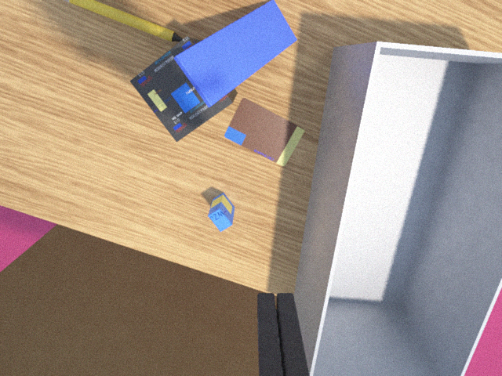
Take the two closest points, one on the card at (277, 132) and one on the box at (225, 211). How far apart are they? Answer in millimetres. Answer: 67 millimetres
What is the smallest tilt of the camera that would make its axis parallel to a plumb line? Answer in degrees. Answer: 21°
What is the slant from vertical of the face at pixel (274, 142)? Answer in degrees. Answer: 90°
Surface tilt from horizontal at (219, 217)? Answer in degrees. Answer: 1°
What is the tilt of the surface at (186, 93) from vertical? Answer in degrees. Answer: 90°
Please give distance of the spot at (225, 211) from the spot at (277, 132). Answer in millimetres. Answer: 116 millimetres
